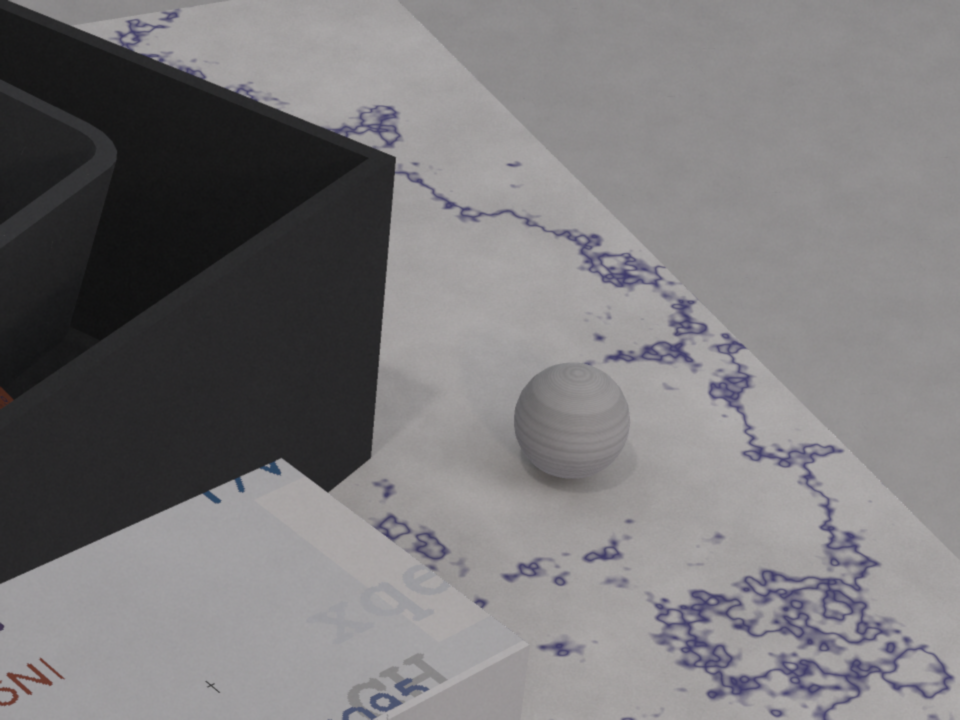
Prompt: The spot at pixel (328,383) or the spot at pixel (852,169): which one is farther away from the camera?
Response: The spot at pixel (852,169).

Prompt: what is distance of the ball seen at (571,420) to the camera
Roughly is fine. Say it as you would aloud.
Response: One hundred one centimetres.

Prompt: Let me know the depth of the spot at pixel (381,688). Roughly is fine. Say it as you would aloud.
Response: Forty-eight centimetres.

